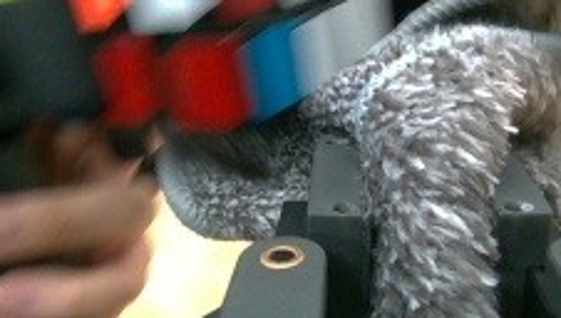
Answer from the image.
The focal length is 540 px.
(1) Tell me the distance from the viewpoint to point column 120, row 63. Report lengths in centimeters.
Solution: approximately 10.0 centimeters
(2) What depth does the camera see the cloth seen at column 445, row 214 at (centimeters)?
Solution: approximately 7.2 centimeters
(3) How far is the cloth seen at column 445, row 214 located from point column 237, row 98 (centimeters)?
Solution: approximately 4.4 centimeters
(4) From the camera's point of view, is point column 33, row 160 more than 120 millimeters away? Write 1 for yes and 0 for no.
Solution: 1
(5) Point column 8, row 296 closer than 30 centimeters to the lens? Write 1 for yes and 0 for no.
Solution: 1
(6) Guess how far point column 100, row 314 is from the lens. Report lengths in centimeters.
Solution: approximately 18.3 centimeters
